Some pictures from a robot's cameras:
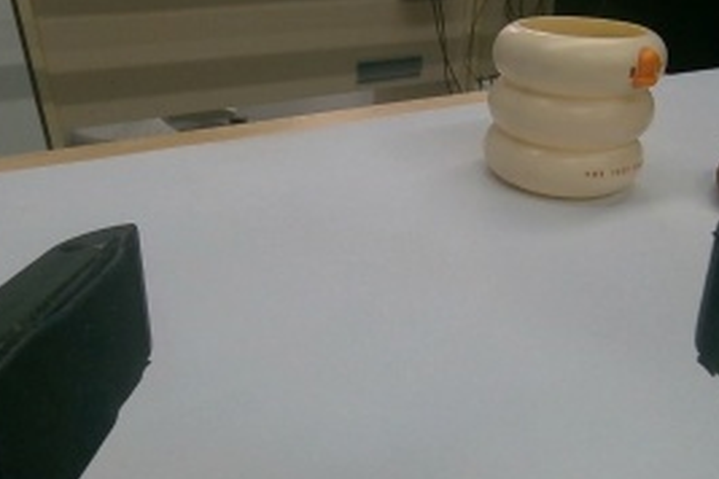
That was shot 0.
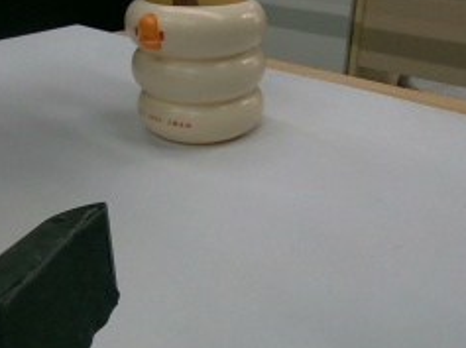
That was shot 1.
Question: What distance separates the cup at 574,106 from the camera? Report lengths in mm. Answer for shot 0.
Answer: Estimated at 341 mm.

